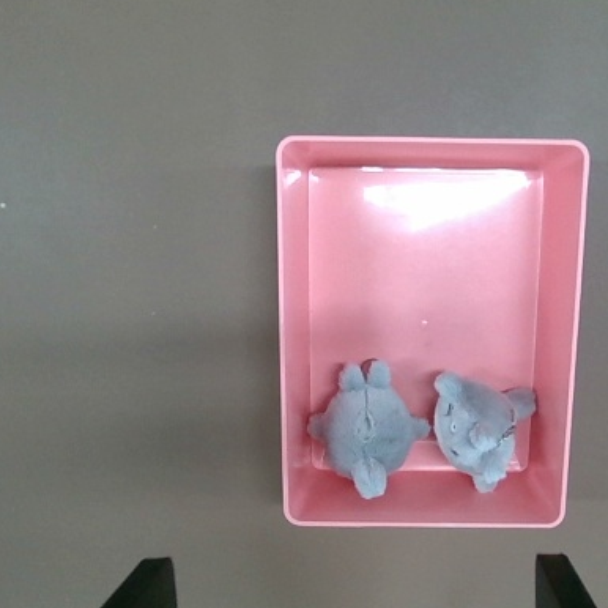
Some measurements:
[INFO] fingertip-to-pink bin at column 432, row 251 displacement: 1.9in to the right; 3.9in up; 16.8in forward
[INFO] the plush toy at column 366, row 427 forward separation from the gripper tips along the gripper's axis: 14.5in
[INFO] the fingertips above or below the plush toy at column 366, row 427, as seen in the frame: below
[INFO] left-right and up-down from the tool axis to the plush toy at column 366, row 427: 0.5in to the left; 2.2in down
